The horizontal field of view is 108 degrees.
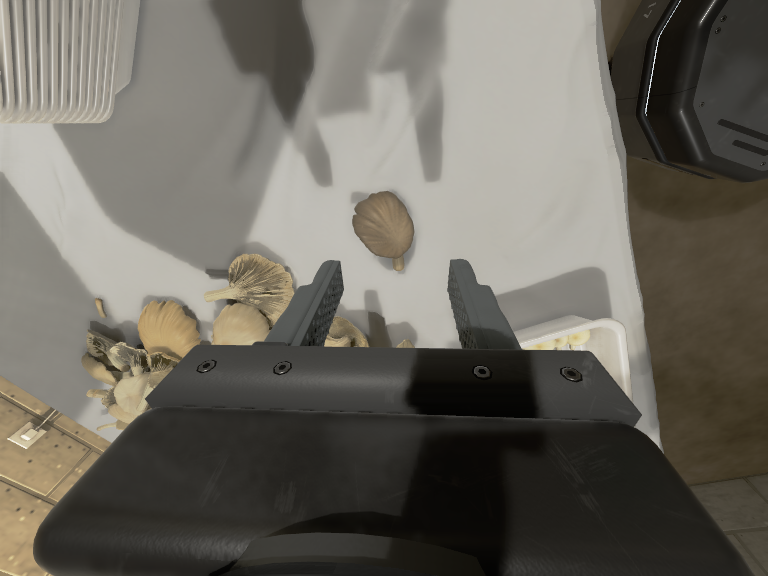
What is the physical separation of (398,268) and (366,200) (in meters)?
0.056

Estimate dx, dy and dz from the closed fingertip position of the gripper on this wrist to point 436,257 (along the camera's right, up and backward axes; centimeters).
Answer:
(3.5, 1.6, -5.6)

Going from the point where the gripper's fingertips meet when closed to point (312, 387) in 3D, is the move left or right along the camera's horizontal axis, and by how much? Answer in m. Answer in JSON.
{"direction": "left", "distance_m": 0.023}

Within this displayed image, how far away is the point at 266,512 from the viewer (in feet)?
0.148

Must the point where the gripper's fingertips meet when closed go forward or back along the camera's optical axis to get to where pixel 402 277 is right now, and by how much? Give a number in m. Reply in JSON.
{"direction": "forward", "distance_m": 0.067}

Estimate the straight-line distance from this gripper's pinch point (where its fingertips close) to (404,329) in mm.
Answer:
107

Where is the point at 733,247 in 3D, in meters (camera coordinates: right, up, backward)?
(1.170, 0.136, -0.941)

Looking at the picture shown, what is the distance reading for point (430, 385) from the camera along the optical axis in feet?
0.217

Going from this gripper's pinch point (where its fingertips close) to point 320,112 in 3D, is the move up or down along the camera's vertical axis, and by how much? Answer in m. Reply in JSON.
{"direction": "up", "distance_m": 0.100}

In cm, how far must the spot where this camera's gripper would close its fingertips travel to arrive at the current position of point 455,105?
10.9

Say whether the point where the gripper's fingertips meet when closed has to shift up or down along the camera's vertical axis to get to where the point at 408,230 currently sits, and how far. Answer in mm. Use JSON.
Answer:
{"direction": "up", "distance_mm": 33}

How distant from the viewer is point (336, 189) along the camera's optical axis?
200 mm

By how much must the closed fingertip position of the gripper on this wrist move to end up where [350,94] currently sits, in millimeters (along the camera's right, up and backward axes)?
(-26, 109, -6)

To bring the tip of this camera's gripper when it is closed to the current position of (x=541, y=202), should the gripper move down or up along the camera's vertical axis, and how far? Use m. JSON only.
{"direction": "up", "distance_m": 0.051}

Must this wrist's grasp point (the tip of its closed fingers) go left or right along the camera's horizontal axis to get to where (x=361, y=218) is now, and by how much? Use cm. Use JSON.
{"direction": "left", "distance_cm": 2.2}

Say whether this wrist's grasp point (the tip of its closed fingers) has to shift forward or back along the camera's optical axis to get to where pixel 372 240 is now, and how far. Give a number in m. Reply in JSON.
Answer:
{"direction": "forward", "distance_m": 0.023}

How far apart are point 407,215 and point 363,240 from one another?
0.037 meters

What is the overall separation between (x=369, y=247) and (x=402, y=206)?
1.50 inches

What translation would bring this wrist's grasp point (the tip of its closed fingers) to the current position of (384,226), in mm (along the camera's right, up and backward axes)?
(-6, 35, -30)

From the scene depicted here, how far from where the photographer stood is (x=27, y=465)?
49.19 inches
